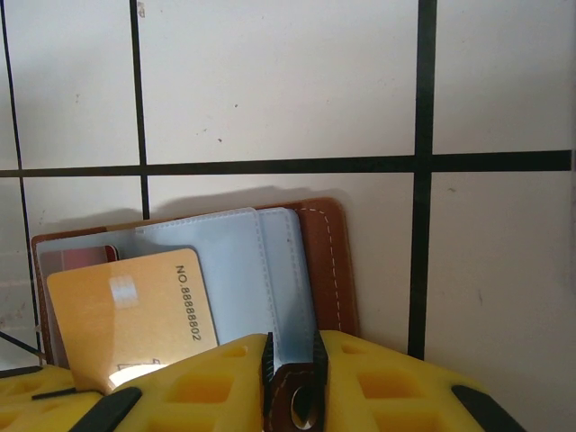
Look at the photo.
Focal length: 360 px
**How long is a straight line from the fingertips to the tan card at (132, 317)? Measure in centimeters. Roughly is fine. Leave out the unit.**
6

